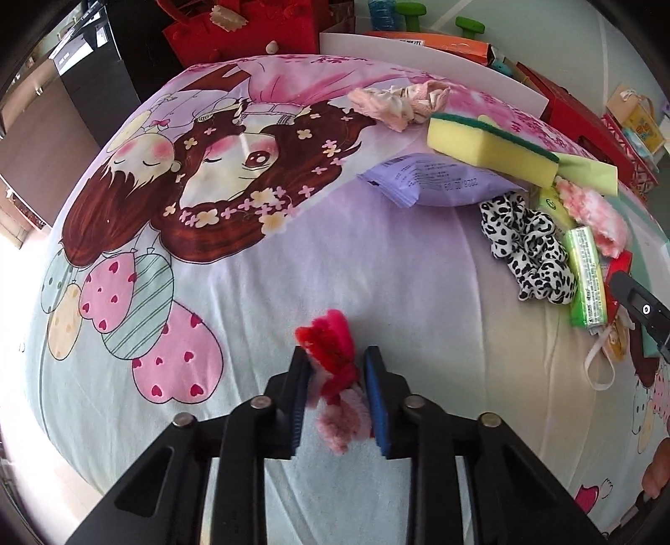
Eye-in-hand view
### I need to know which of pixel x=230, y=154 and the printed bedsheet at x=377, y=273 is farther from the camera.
pixel x=230, y=154

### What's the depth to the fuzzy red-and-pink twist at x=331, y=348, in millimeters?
111 mm

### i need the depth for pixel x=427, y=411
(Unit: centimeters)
7.1 cm

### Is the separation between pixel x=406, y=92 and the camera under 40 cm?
yes

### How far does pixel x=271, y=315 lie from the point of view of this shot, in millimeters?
131 mm

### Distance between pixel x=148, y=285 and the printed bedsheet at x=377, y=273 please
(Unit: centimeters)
14.6 cm

